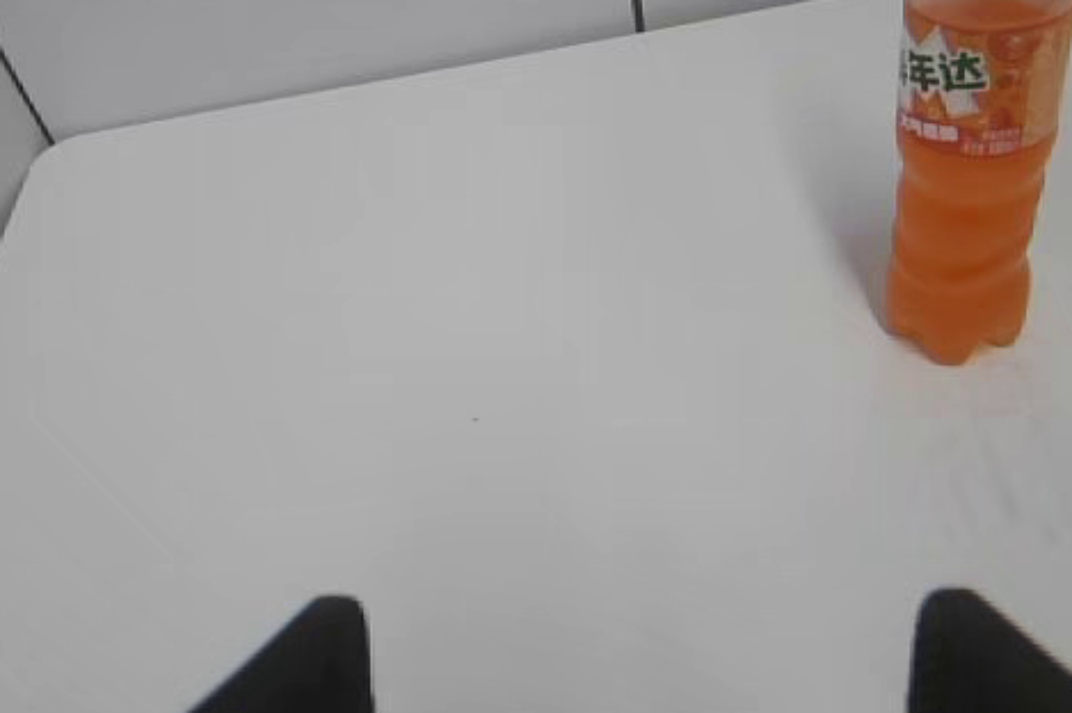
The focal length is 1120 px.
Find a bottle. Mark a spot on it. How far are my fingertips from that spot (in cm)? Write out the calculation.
Where the fingertips would meet: pixel (638, 676), depth: about 12.0 cm
Bottle: pixel (979, 108), depth: about 39.9 cm
Forward = object depth - fingertip depth = 39.9 - 12.0 = 27.9 cm
Right of the fingertips: about 12.7 cm
Down from the fingertips: about -11.9 cm
Distance = sqrt(forward^2 + right^2 + down^2) = sqrt(27.9^2 + 12.7^2 + (-11.9)^2) = 32.9 cm
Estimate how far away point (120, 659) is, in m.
0.442
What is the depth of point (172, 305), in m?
0.597
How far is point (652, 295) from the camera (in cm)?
55.0
